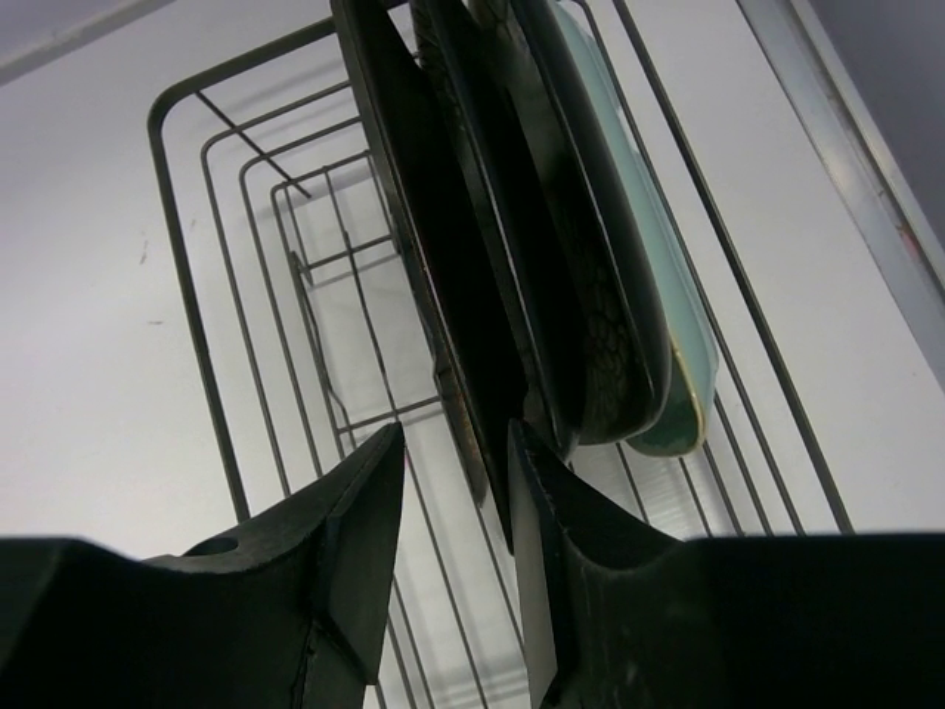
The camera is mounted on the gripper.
**Is the teal-centred plate seen at (x=428, y=222) on the right-hand or left-hand side of the black plate seen at (x=591, y=296) in this picture?**
left

**Would a 10cm advance of the gripper leave its fingertips short of the spot where they're even with the black plate seen at (x=591, y=296)? Return a boolean.**
false

